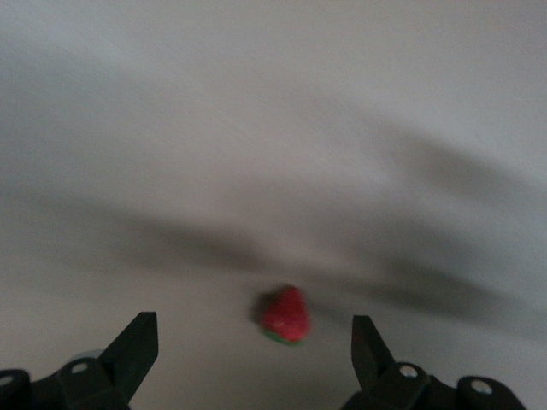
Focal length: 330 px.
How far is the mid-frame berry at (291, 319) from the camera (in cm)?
20.8
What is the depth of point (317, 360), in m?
0.244
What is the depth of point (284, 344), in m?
0.238
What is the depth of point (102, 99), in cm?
18.9
